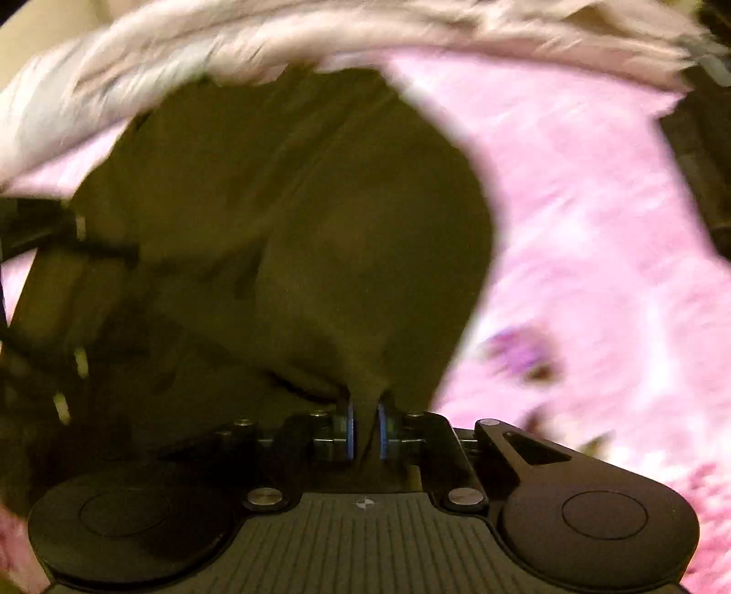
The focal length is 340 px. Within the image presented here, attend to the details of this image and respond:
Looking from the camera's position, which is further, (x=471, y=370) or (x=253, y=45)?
(x=253, y=45)

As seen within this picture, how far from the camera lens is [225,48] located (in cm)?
34.2

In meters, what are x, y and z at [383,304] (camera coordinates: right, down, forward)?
(0.008, -0.007, 0.187)

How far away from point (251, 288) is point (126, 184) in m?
0.213

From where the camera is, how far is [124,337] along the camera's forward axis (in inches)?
7.51

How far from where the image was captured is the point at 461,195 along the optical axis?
21.9 centimetres

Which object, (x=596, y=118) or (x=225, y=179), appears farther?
(x=596, y=118)

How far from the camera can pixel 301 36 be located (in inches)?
13.44

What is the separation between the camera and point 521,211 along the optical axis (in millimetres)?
257

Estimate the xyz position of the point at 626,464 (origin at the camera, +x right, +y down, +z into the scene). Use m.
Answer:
(0.173, 0.099, 0.166)

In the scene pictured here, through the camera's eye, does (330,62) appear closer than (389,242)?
No

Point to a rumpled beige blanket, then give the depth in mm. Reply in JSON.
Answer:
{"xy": [319, 32], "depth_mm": 339}

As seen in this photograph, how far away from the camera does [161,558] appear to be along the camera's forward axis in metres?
0.035

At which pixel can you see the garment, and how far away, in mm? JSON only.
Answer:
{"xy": [283, 219], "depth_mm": 211}

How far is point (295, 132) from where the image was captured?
0.252 metres

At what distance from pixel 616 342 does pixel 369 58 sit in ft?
1.491

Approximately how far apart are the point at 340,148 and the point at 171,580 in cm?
26.4

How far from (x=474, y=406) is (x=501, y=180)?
0.201 meters

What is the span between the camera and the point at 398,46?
36.0cm
